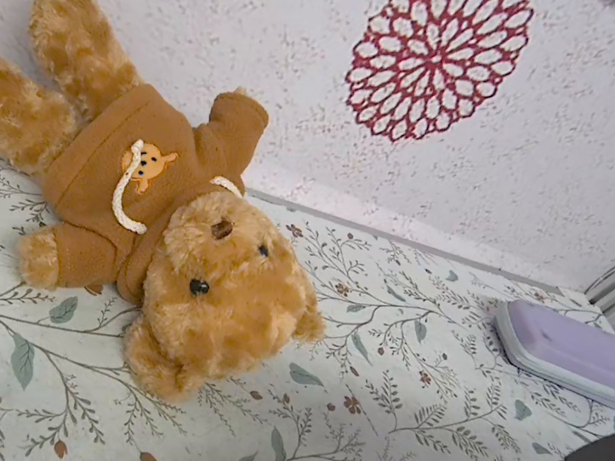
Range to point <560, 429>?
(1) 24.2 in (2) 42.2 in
(1)
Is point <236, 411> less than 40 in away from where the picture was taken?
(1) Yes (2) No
(1)
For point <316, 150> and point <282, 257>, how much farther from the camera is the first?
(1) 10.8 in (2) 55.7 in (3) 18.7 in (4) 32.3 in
(1)
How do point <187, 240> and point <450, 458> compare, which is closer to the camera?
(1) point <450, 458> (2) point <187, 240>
(2)
